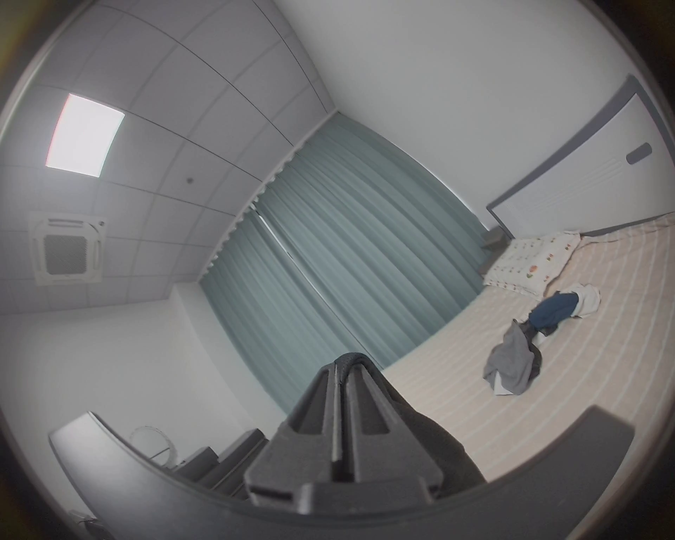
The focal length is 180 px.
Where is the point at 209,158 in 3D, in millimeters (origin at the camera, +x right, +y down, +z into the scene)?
(-1245, -1092, 1363)

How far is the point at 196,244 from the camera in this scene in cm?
206.9

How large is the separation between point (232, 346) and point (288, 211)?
208.1cm

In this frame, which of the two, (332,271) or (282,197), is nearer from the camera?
(332,271)

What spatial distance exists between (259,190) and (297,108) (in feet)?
3.656

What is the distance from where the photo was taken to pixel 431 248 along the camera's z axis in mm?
1573

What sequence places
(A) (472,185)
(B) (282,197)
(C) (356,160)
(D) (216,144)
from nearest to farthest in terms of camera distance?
1. (A) (472,185)
2. (D) (216,144)
3. (C) (356,160)
4. (B) (282,197)

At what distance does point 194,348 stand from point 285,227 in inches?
83.53

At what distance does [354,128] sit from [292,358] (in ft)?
9.284

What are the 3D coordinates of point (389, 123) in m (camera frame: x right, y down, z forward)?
(0.489, -1.367, 1.373)

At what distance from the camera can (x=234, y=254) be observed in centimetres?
233.0

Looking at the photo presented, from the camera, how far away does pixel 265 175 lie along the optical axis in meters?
2.079

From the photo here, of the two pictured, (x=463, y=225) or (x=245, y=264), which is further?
(x=245, y=264)

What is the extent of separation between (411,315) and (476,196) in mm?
1201

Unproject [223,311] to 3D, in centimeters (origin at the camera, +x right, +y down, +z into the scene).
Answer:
(-171.0, 61.4, 242.7)

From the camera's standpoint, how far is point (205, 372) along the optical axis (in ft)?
6.439

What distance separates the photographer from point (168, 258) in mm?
1845

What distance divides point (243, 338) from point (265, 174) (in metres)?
2.213

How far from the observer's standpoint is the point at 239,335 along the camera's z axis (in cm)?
231.9

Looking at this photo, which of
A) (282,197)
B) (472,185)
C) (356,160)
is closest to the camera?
(472,185)

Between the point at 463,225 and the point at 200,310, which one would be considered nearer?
the point at 463,225

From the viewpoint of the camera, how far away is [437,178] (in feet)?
5.009

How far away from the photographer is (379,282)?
1.718 metres
